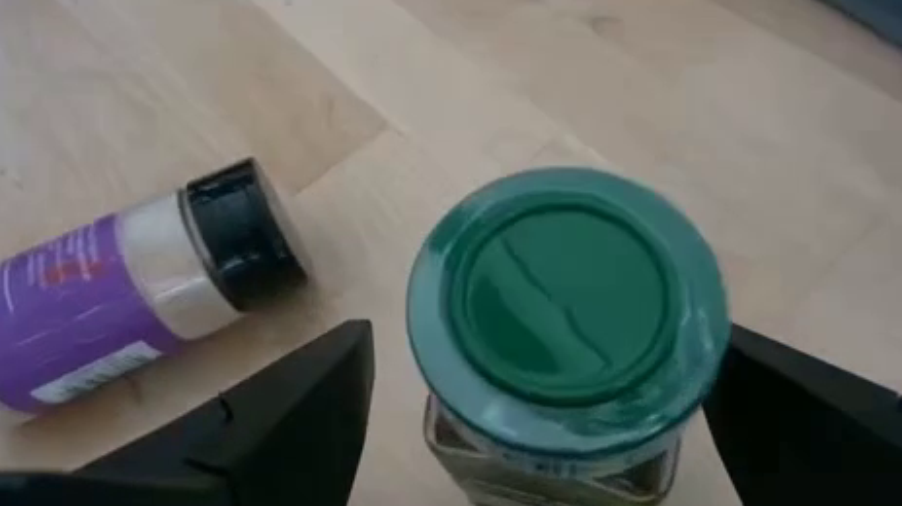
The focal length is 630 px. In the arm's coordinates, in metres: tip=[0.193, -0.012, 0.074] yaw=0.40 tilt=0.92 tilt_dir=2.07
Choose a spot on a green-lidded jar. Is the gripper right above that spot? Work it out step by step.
Green-lidded jar: at (569, 339)
Spot straight below the gripper: (531, 342)
Error right in the picture ≈ 0.006 m
Error up in the picture ≈ -0.012 m
Picture right, in the arm's axes = (cos(yaw), sin(yaw)) = (cos(0.40), sin(0.40)) = (0.921, 0.389)
Picture up, in the arm's axes = (-sin(yaw), cos(yaw)) = (-0.389, 0.921)
Move = error right × picture right + error up × picture up = 0.006 × (0.921, 0.389) + (-0.012) × (-0.389, 0.921) = (0.010, -0.009) m
Target = tip + move = (0.193, -0.012) + (0.010, -0.009) = (0.203, -0.021) m
Length of the move = √(0.010² + (-0.009)²) = 0.013 m
Lined up (within 0.02 m)? 0.013 < 0.02, so yes
